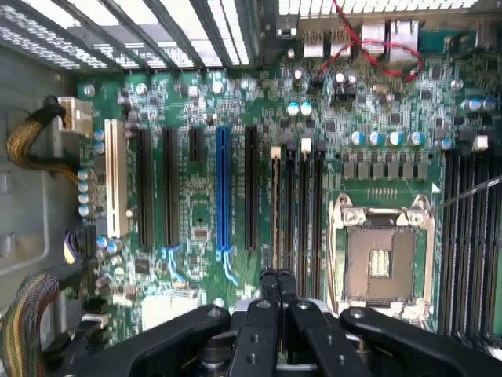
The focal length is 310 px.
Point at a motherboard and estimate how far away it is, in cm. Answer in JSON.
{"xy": [220, 176], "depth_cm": 22.7}
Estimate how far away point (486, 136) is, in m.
0.214
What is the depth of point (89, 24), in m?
0.159
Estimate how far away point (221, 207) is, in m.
0.229
